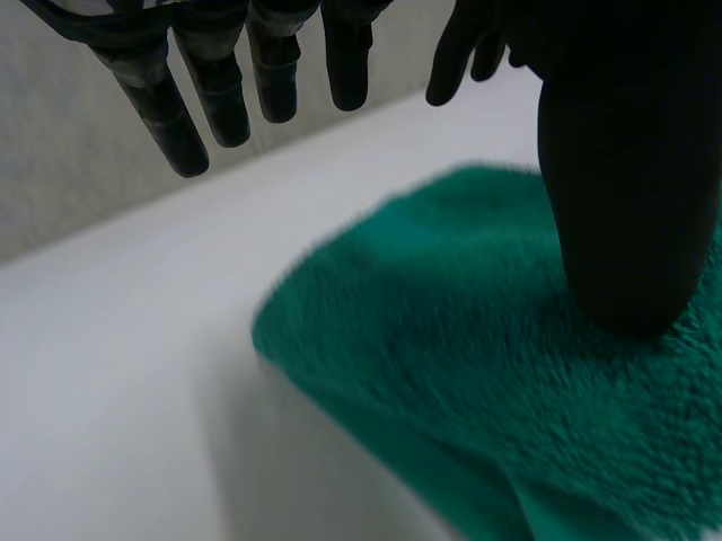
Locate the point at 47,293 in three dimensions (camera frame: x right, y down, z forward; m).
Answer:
(-0.307, 0.019, 0.429)

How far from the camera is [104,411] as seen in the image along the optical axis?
0.25 meters

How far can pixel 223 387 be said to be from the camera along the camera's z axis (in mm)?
244

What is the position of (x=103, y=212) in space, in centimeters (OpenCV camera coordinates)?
(-35.8, -8.6, 60.9)

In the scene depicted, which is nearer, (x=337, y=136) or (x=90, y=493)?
(x=90, y=493)

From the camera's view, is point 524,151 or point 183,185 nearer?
point 524,151

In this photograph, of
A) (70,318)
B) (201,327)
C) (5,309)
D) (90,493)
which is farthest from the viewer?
(5,309)

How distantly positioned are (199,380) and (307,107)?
54.2 cm

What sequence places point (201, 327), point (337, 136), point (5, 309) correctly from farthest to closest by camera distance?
point (337, 136), point (5, 309), point (201, 327)

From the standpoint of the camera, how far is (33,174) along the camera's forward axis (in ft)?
1.83

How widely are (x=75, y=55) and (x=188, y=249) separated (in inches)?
12.88

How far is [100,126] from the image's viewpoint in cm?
57.2

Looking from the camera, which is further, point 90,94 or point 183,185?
point 183,185

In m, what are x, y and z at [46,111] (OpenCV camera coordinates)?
(-0.389, -0.202, 0.541)

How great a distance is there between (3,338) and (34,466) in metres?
0.20

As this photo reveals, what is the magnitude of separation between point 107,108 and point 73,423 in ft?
1.54

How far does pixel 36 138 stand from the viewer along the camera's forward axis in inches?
21.47

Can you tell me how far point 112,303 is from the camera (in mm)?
364

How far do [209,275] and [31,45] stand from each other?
0.41 meters

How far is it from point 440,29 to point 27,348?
0.74m

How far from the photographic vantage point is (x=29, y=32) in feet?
1.67

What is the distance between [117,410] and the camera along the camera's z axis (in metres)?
0.25

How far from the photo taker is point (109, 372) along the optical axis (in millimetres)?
279
